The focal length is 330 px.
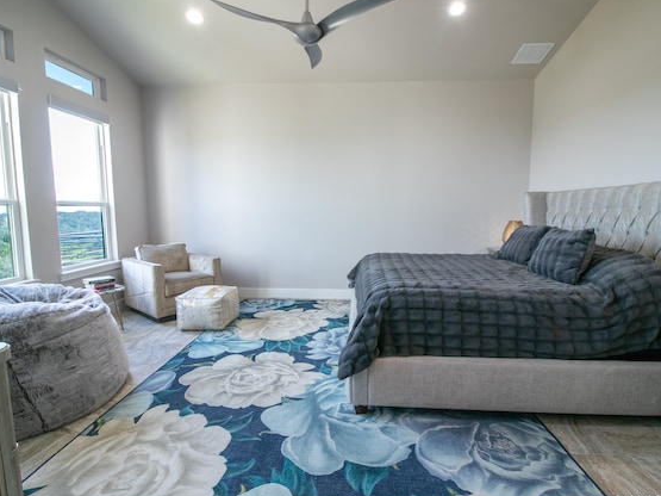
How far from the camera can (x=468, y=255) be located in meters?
3.53

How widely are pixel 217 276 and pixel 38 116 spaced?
2323 mm

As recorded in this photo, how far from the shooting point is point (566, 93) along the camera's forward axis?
3513mm

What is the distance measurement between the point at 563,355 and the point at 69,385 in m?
2.90

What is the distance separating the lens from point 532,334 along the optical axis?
1.91m

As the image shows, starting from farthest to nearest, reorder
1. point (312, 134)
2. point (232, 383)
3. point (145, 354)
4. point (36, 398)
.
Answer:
point (312, 134)
point (145, 354)
point (232, 383)
point (36, 398)

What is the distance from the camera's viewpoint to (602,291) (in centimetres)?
198

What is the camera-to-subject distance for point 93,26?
3688mm

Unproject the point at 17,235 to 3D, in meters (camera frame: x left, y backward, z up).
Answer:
(2.88, -3.14, 0.12)

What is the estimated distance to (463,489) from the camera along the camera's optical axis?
1513 mm

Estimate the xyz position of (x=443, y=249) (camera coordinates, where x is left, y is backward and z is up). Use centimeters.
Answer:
(-154, -450, -2)

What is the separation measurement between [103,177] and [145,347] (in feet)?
7.79

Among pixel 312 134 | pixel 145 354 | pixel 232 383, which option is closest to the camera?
pixel 232 383

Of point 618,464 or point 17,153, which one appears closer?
point 618,464

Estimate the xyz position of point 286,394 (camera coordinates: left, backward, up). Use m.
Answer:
(0.30, -2.32, -1.00)

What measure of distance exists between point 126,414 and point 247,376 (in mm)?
782

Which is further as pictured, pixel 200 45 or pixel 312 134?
pixel 312 134

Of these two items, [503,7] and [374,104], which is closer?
[503,7]

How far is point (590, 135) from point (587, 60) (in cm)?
72

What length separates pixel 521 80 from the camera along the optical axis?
4188mm

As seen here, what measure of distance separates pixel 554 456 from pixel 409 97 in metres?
4.03

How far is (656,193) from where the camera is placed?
2.24 m

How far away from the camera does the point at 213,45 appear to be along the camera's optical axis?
12.4 feet
